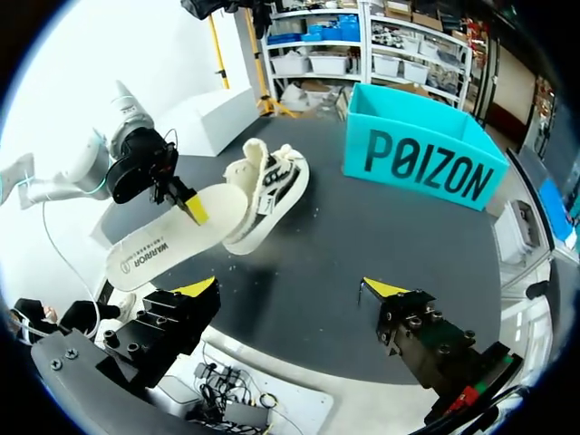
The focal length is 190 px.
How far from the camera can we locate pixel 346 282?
0.908 feet

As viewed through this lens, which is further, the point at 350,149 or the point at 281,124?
the point at 281,124

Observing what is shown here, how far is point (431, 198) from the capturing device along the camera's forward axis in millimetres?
351

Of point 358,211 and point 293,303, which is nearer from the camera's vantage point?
point 293,303

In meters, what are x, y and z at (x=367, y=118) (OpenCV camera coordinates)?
(0.141, -0.175, 0.295)

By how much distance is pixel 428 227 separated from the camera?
0.311 metres

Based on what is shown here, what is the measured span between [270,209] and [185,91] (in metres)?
1.828

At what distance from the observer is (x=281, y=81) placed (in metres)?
2.170

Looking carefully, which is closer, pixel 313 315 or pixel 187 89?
pixel 313 315

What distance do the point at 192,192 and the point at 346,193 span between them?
29.7 cm

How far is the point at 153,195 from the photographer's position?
0.827 feet

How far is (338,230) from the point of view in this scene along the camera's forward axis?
33.8cm

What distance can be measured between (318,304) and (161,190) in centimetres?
29.5

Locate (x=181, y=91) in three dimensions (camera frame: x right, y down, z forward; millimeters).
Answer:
(-1018, -1159, 1317)

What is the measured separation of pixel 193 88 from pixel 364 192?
76.26 inches

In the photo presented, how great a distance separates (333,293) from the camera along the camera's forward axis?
10.59 inches

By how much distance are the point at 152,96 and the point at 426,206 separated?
1911 millimetres

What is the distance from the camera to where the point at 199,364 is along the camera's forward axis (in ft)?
2.074

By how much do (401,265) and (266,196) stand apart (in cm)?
26.0

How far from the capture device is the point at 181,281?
306mm

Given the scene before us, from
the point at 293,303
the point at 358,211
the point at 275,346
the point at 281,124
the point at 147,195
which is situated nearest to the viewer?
the point at 275,346

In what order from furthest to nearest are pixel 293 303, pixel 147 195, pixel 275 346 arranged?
pixel 147 195
pixel 293 303
pixel 275 346

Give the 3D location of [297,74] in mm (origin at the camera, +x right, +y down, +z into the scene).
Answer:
(96, -1662, 1829)
